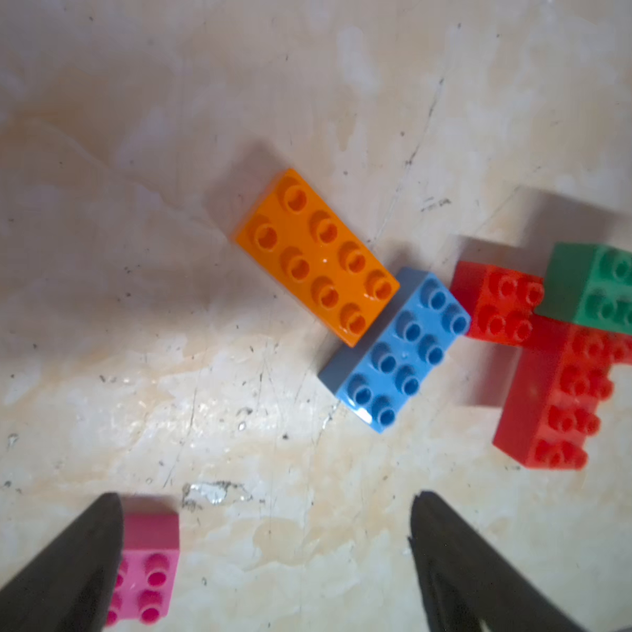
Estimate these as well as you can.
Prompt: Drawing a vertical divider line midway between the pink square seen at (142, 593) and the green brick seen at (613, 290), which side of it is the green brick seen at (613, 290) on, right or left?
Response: Right

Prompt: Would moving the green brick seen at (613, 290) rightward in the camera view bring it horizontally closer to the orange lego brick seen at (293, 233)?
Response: No

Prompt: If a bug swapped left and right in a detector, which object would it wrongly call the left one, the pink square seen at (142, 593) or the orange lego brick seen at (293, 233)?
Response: The orange lego brick

